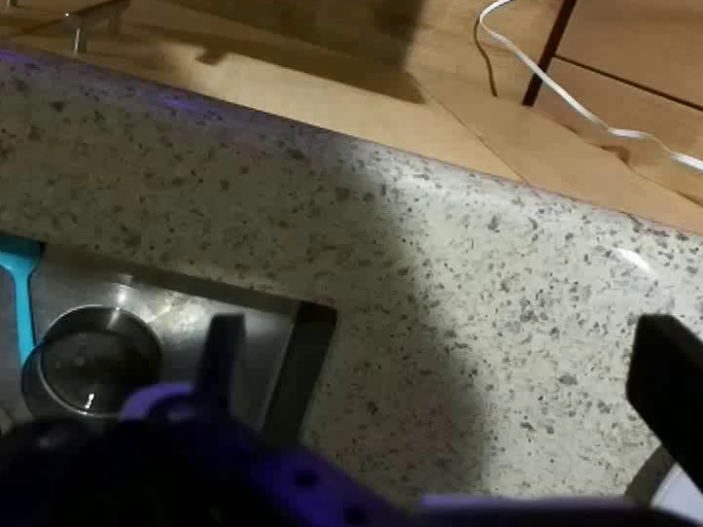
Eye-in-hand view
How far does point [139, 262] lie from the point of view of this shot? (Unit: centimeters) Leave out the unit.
38.4

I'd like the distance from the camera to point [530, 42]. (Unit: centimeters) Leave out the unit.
125.7

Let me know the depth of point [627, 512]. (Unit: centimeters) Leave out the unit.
9.9

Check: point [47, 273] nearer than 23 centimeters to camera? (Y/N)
N.

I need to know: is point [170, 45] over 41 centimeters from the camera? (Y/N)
Y.

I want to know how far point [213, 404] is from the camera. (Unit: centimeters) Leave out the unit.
11.9

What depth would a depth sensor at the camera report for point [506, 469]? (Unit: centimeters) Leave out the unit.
46.9

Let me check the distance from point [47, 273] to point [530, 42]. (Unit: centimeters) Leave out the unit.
97.7

